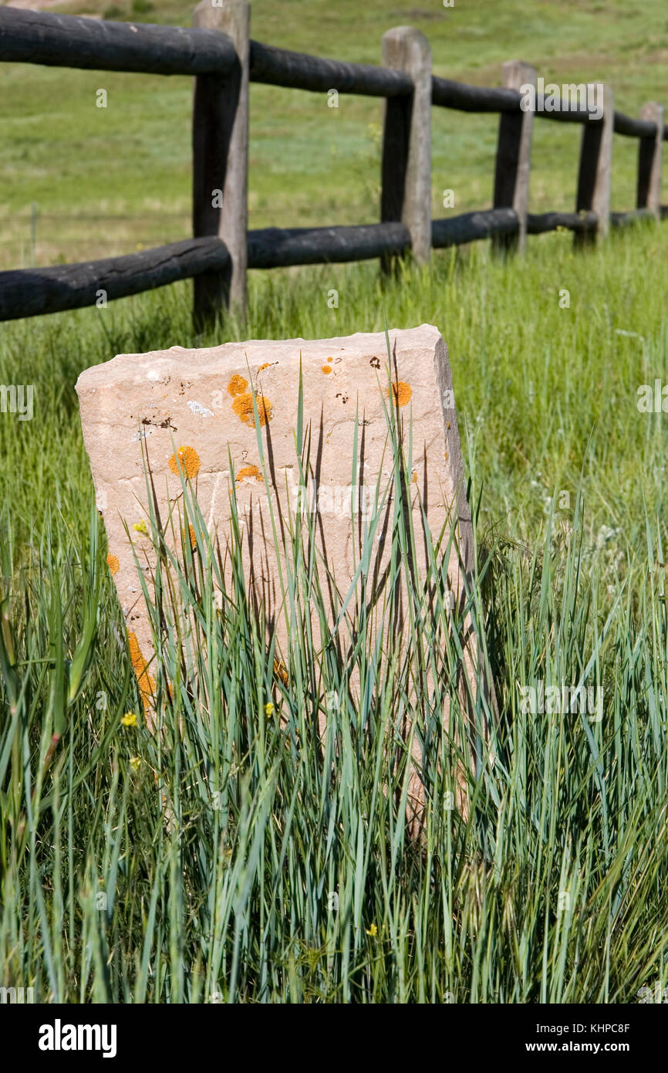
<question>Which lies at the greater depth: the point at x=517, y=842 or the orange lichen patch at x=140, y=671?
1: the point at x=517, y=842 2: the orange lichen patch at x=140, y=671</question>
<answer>2</answer>
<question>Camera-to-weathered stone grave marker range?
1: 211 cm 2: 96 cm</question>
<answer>1</answer>
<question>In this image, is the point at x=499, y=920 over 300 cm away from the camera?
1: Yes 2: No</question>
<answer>2</answer>
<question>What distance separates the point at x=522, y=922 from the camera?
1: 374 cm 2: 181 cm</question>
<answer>2</answer>
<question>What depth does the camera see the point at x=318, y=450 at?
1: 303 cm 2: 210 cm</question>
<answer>2</answer>
